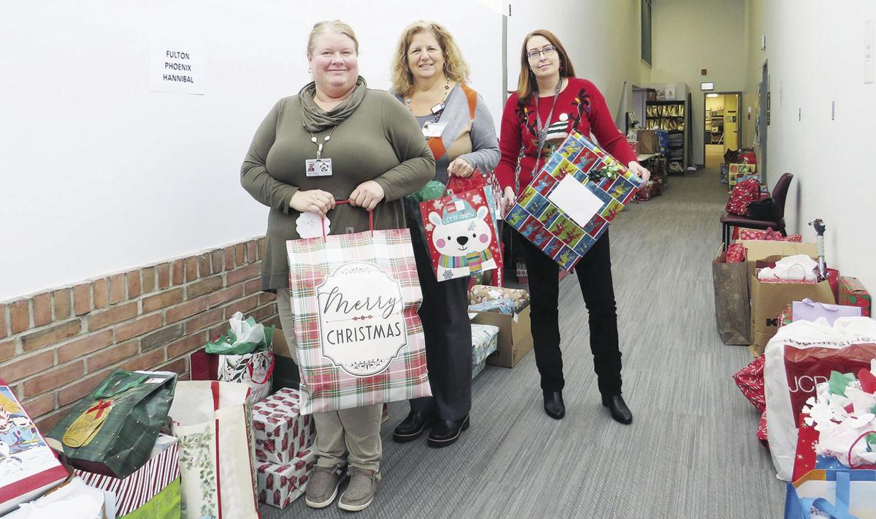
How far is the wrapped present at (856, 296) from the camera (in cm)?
283.0
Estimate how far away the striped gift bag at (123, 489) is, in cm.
161.2
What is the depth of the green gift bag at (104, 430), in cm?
170.1
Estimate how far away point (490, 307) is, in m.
3.668
